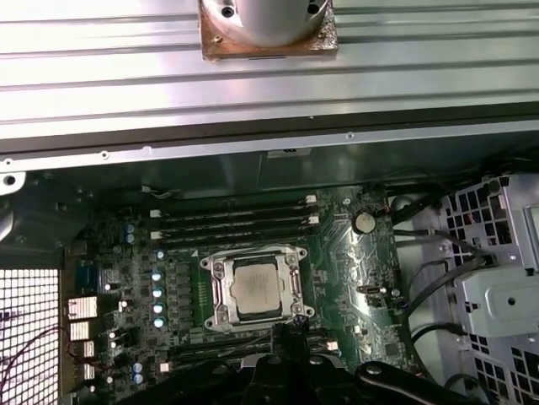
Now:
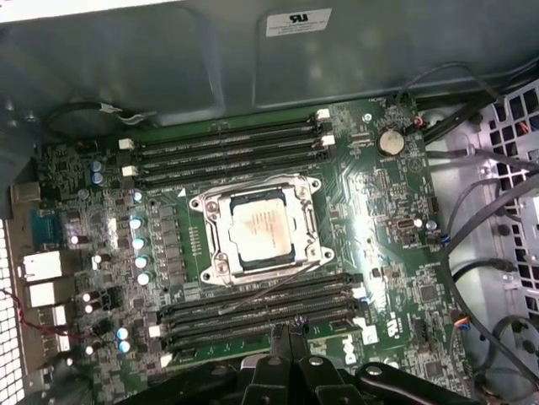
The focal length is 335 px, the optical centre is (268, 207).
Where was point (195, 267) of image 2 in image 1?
[201, 315]
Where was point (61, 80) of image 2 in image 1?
[120, 176]
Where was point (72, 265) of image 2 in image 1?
[103, 307]
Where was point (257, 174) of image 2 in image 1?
[256, 242]
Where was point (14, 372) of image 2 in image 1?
[53, 393]
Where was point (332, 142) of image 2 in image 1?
[316, 221]
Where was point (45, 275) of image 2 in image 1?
[84, 315]
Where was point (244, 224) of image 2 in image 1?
[243, 282]
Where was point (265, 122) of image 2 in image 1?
[265, 201]
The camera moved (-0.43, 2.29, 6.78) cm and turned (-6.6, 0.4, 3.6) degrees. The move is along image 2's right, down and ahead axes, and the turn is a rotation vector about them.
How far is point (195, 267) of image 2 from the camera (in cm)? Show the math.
Match in image 1: (201, 315)
Lens distortion: small
With the camera's turn undone = (201, 315) rotated by (6.6, -0.4, -3.6) degrees = (206, 278)
Shift in x = 206 - 195 = 11 px
Pixels from centre = 206 - 268 = -62 px
Depth = (focal length × move right - pixels from centre × move ahead) / shift = (335 × (-0.43) - (-62) × 6.78) / 11 = (-144.05 - (-420.36)) / 11 = 276.31 / 11 = 25.1 cm
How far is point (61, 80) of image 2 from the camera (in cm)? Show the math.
Match in image 1: (120, 176)
Lens distortion: small
With the camera's turn undone = (120, 176) rotated by (6.6, -0.4, -3.6) degrees = (112, 146)
Shift in y = 146 - 80 = 66 px
Pixels from centre = 146 - 207 = -61 px
Depth = (focal length × move down - pixels from centre × move ahead) / shift = (335 × 2.29 - (-61) × 6.78) / 66 = (767.15 - (-413.58)) / 66 = 1180.73 / 66 = 17.9 cm
